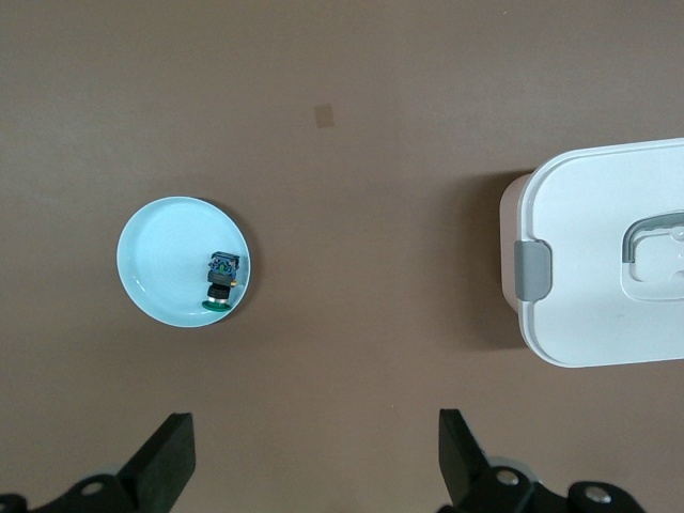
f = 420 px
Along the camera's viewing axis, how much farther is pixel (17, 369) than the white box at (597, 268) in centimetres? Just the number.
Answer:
19.0
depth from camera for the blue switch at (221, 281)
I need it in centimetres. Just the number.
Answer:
56.0
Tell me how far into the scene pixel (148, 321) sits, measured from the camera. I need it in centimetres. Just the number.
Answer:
60.5
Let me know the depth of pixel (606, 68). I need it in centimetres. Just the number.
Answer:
53.5
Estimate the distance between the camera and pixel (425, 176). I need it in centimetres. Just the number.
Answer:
56.3
